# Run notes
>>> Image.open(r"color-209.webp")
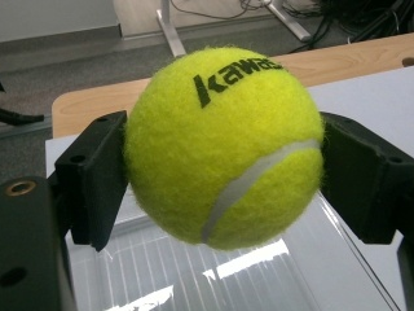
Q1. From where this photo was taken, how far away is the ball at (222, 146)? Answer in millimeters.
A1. 62 mm

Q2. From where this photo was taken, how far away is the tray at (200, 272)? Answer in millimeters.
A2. 217 mm

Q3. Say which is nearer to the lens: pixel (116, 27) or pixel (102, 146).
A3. pixel (102, 146)

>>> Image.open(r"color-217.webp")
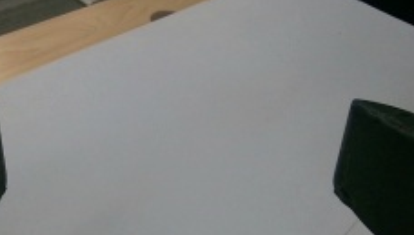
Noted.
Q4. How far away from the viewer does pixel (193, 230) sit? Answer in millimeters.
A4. 277 mm

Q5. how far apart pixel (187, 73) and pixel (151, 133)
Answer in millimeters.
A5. 99 mm

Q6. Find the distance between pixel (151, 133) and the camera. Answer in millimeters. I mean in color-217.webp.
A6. 339 mm

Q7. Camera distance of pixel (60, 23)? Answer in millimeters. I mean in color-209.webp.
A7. 1490 mm

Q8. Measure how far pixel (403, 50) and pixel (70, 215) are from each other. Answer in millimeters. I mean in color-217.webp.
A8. 467 mm

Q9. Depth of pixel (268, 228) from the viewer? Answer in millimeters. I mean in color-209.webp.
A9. 73 mm

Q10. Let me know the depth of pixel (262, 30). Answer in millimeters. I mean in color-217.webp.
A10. 513 mm

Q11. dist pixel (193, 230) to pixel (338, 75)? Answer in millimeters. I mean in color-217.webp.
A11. 275 mm

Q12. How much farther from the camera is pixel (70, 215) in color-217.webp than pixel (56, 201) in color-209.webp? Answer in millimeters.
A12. 191 mm

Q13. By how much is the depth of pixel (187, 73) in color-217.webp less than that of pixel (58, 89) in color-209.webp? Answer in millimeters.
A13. 913 mm

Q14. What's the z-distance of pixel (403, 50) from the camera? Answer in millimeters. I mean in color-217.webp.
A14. 545 mm

